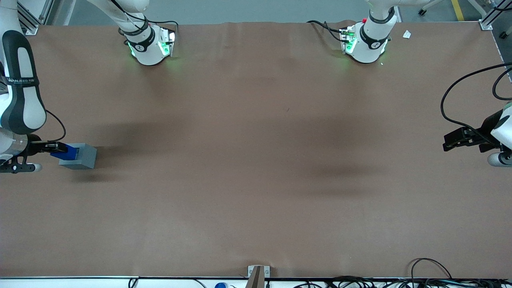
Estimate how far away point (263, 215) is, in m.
1.03
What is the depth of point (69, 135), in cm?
117.8
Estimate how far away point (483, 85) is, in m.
1.23
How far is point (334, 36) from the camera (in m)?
1.32
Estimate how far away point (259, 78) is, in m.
1.24
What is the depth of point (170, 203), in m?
1.06
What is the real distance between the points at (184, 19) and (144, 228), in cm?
208.6
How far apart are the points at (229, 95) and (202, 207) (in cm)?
51.9
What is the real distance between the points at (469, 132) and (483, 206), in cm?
65.8
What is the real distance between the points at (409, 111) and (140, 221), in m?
1.24
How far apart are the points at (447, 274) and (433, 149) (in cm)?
48.1
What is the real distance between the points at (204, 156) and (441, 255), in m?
0.98
